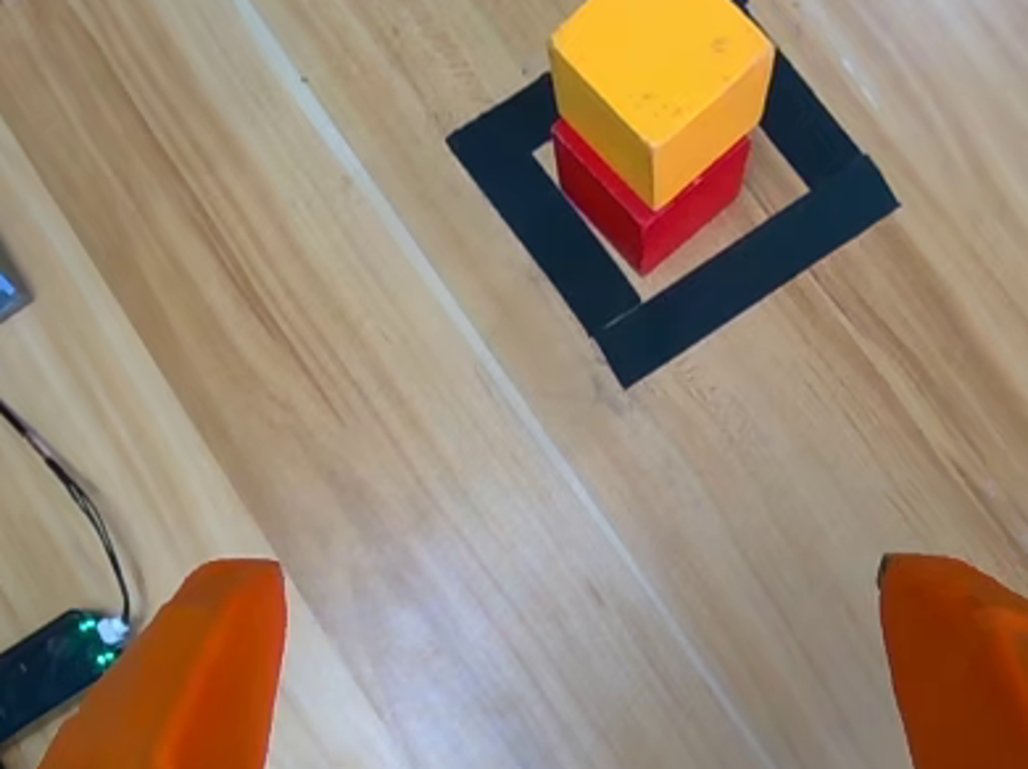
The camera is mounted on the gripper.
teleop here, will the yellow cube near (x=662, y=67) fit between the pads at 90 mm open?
Yep.

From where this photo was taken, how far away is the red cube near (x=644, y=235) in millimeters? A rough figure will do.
292

